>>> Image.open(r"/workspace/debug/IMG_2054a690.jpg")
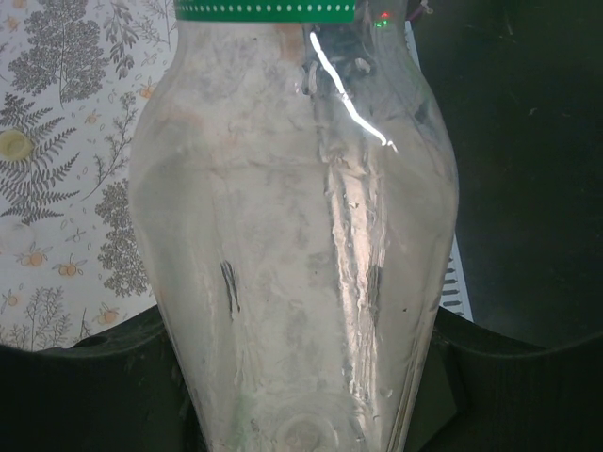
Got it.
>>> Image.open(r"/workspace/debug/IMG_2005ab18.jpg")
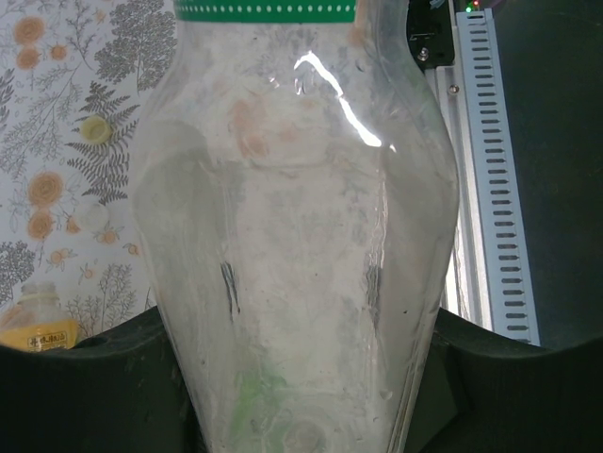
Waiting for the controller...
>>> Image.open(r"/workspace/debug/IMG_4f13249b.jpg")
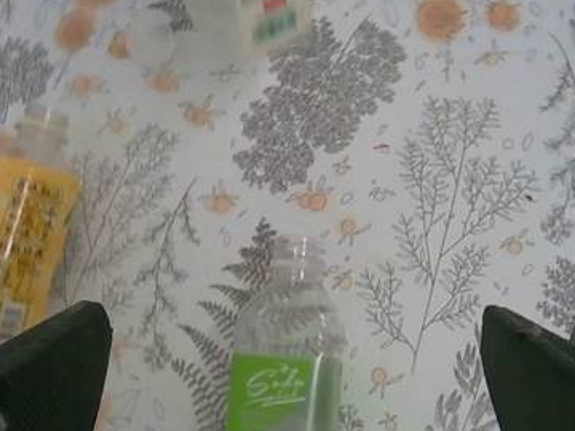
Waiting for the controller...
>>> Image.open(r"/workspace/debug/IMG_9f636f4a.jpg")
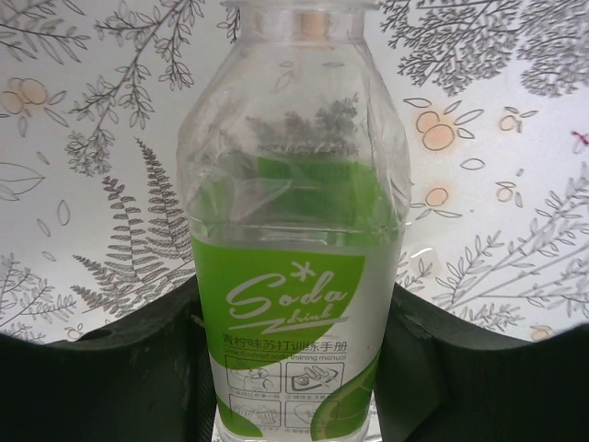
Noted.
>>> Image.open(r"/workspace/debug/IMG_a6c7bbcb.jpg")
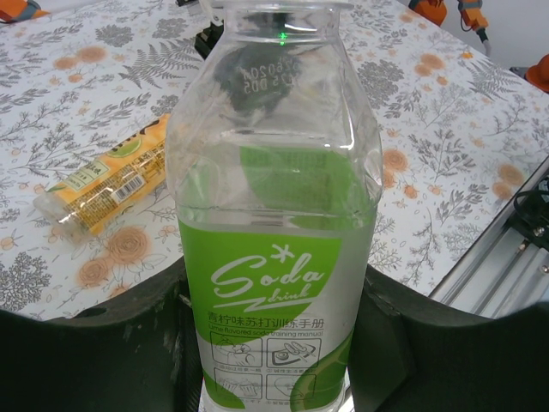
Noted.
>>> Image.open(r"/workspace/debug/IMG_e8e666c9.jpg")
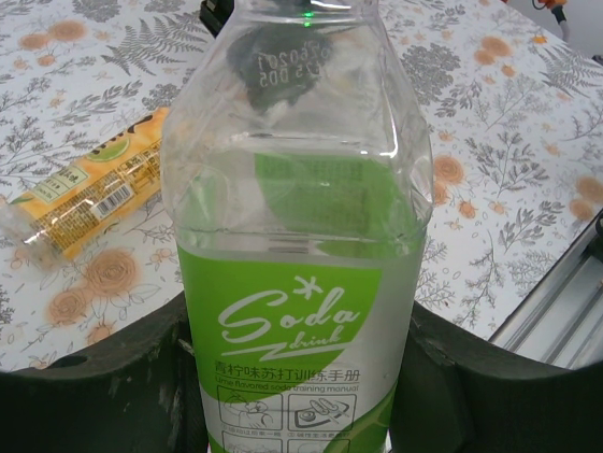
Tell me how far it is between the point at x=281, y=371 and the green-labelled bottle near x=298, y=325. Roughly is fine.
~13 millimeters

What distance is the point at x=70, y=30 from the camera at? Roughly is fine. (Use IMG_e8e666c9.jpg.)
~510 millimeters

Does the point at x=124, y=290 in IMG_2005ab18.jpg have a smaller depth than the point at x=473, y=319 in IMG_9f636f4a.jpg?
No

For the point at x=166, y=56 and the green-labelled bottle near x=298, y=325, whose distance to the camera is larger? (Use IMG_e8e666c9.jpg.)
The point at x=166, y=56

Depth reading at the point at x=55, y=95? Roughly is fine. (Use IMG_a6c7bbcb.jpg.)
~463 millimeters

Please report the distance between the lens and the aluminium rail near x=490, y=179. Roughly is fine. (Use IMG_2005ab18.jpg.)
~374 millimeters

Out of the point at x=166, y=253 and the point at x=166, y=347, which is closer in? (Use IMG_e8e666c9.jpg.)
The point at x=166, y=347

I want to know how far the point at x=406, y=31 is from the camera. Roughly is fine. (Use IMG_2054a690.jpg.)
~445 millimeters

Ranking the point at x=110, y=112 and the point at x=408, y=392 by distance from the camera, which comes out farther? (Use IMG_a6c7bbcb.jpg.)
The point at x=110, y=112

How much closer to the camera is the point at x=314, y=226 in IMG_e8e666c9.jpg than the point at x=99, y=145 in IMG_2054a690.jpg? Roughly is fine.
311 millimeters

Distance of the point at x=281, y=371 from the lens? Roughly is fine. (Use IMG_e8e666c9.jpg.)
~91 millimeters

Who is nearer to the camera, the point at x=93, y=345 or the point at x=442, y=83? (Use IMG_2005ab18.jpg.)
The point at x=93, y=345

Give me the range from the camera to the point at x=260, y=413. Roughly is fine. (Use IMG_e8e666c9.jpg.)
~96 millimeters

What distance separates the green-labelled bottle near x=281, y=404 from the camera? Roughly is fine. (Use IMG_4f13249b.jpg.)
~301 millimeters

